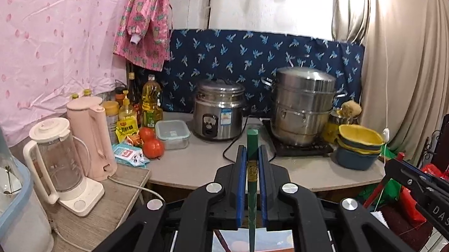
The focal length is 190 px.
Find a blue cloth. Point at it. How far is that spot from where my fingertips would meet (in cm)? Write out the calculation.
Where the fingertips would meet: at (251, 150), depth ≈ 13.1 cm
Blue cloth: at (242, 57), depth ≈ 105.9 cm
Forward = object depth - fingertip depth = 105.9 - 13.1 = 92.8 cm
Right of the fingertips ≈ -5.5 cm
Down from the fingertips ≈ -27.3 cm
Straight-line distance = √(forward² + right² + down²) = √(92.8² + (-5.5)² + (-27.3)²) = 96.9 cm
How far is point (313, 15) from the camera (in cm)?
114.1
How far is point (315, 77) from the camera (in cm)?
73.5
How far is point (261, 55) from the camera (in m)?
1.06
